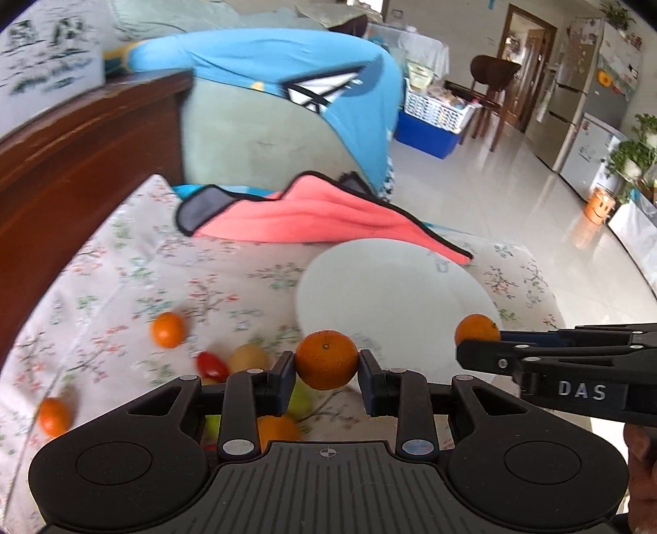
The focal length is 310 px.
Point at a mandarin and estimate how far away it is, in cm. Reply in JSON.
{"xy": [327, 359], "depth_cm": 13.6}
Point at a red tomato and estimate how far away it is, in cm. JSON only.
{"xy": [211, 364], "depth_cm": 20.5}
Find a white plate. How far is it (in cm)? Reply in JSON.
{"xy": [393, 296], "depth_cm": 29.8}
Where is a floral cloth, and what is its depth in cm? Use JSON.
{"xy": [123, 262], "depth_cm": 26.9}
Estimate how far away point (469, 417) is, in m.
0.068
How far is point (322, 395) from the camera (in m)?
0.216
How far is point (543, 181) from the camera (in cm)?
187.8
